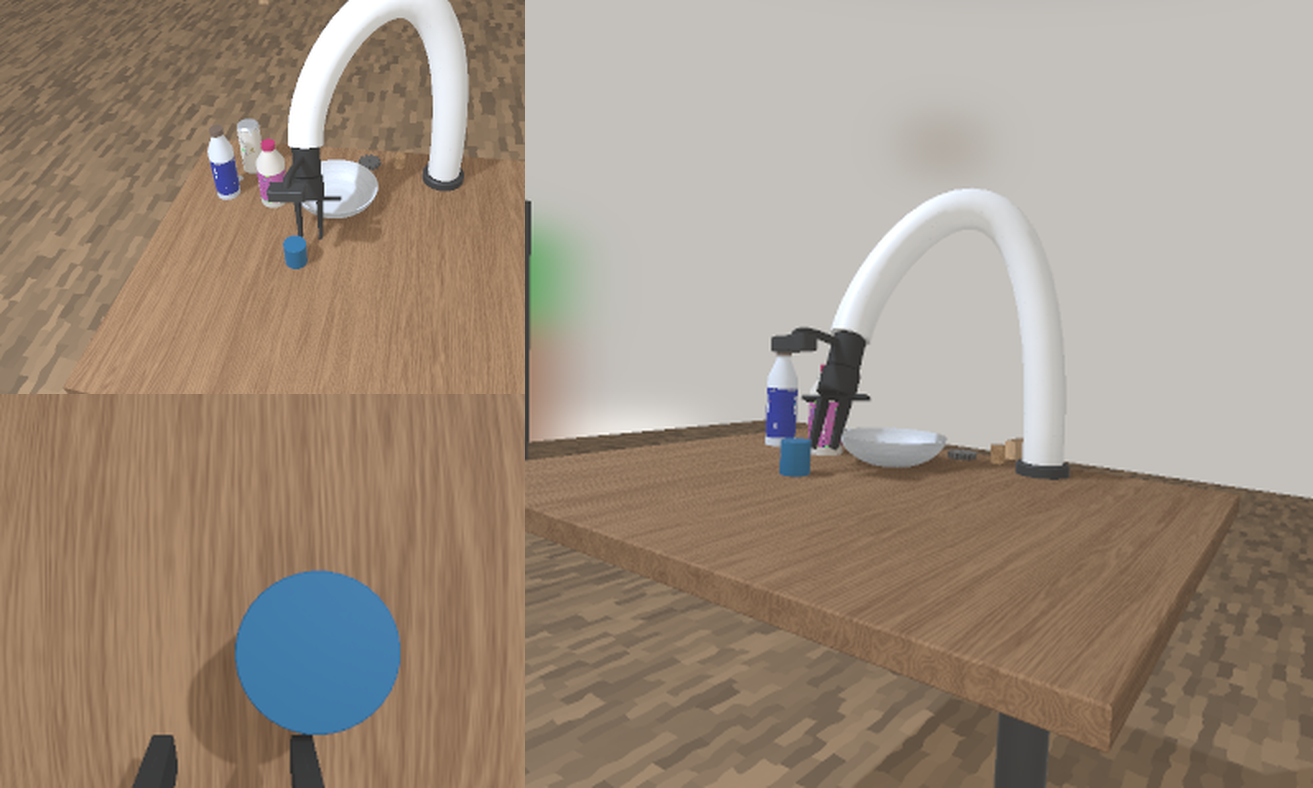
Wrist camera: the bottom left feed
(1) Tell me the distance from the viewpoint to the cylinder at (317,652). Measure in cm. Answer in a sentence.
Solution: The distance from the camera to the cylinder at (317,652) is 13.0 cm.
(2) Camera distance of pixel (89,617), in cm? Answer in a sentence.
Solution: From the lens, pixel (89,617) is about 19.0 cm away.
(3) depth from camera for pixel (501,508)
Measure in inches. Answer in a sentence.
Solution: Looking through the camera, pixel (501,508) is about 6.9 in away.
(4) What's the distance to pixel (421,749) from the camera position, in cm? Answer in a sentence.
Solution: Pixel (421,749) lies at roughly 17.5 cm from the camera.
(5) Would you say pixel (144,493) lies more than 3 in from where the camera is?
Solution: yes
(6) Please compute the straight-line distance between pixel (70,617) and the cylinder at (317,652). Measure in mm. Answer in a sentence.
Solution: Measured point to point, pixel (70,617) and the cylinder at (317,652) are 113 mm apart.
